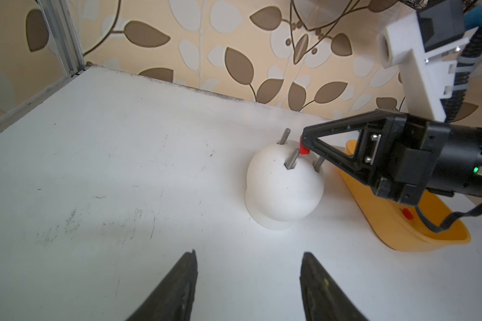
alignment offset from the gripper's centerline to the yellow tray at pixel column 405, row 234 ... right 0.26 m, then down 0.15 m
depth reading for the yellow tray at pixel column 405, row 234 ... 0.29 m
